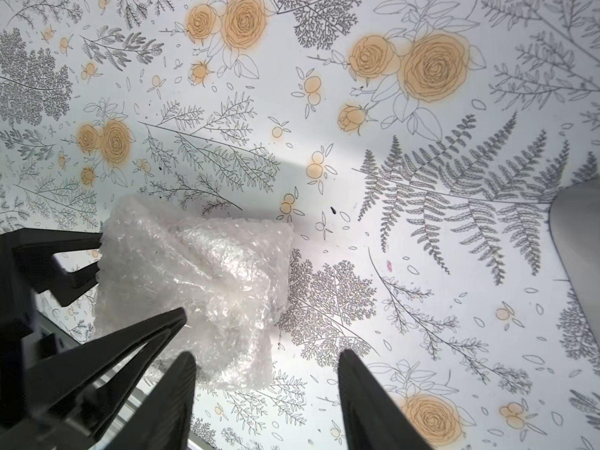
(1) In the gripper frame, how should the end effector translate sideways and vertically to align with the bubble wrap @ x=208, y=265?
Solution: left by 4.0 cm, down by 2.6 cm
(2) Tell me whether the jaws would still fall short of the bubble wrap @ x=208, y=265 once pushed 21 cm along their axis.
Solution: no
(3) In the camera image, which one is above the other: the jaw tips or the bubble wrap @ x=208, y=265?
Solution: the bubble wrap @ x=208, y=265
